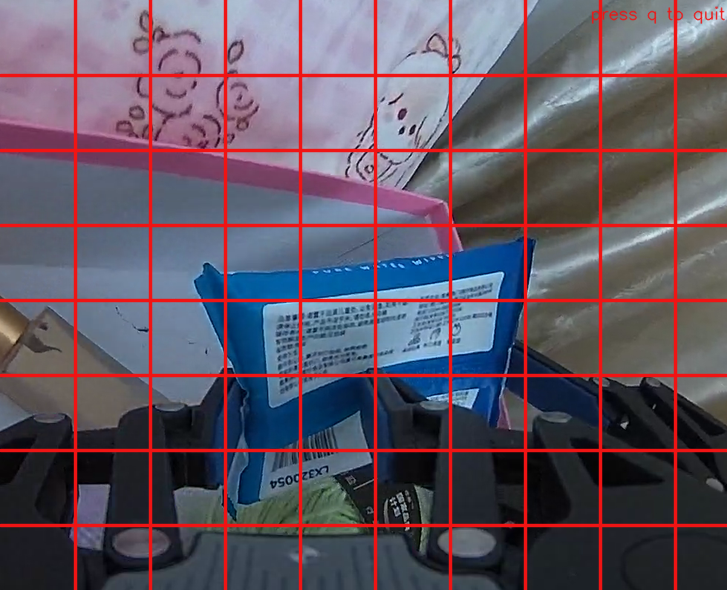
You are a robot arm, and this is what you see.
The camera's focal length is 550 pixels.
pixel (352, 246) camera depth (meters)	0.30
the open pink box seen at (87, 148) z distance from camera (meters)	0.15
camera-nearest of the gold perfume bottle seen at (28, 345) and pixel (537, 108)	gold perfume bottle seen at (28, 345)
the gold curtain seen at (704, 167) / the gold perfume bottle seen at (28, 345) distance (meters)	0.55
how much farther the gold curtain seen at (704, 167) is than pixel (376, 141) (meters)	0.10
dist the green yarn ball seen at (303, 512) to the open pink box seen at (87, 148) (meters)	0.15
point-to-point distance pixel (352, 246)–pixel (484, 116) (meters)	0.32
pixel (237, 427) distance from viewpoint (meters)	0.13
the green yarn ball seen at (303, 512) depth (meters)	0.21
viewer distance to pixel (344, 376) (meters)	0.15
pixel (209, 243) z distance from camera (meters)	0.25
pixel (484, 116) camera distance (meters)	0.55
